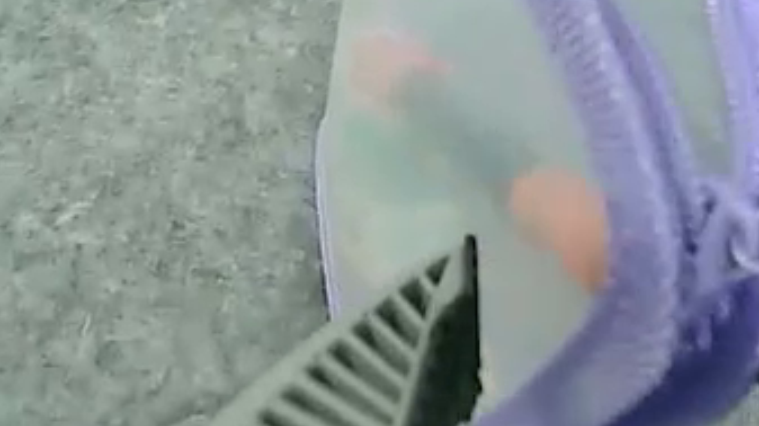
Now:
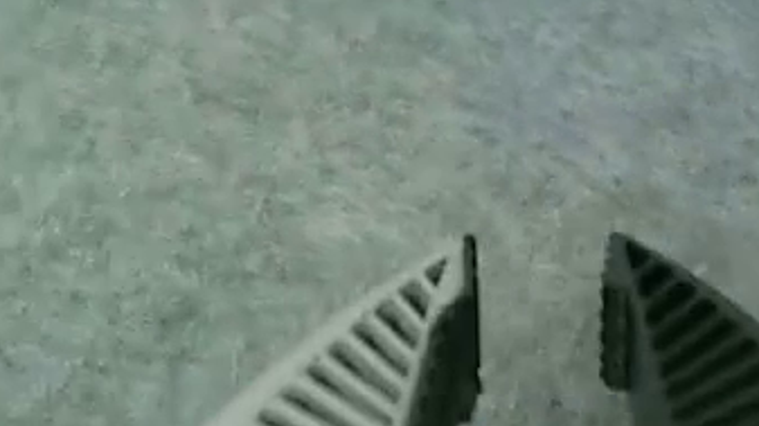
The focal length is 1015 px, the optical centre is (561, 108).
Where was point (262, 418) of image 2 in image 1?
on the gripper
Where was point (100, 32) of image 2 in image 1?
out of view
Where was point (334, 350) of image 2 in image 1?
on the gripper
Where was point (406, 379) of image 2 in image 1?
on the gripper
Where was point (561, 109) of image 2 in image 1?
out of view
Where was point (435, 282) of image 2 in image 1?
on the gripper
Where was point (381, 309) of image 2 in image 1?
on the gripper
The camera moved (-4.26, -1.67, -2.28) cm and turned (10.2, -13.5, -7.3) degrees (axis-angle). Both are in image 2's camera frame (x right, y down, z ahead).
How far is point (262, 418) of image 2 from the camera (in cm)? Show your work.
In image 1: it moves with the camera, so can't triangulate
Estimated depth ≈ 9.4 cm
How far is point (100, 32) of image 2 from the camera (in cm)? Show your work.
In image 1: out of view, so can't triangulate
Estimated depth ≈ 34.3 cm
